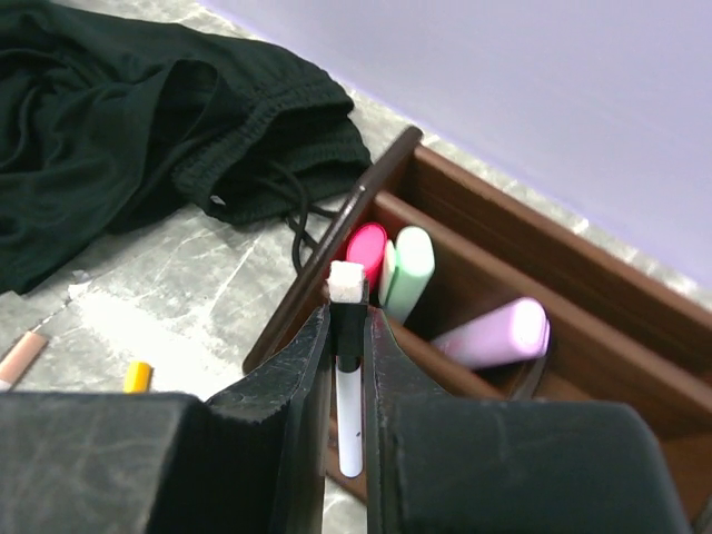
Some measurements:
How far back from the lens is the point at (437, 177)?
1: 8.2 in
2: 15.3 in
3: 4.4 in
1: 8.2 in
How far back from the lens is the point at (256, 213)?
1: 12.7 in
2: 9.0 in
1: 12.7 in
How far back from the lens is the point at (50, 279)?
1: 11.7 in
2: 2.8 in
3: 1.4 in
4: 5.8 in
1: 11.7 in
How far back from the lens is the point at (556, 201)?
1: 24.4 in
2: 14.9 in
2: 14.9 in
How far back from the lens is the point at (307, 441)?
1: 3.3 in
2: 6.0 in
1: 3.3 in
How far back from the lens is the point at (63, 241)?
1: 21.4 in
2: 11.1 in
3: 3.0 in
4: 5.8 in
2: 11.1 in
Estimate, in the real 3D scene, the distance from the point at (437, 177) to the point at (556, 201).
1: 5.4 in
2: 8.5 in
2: 8.5 in
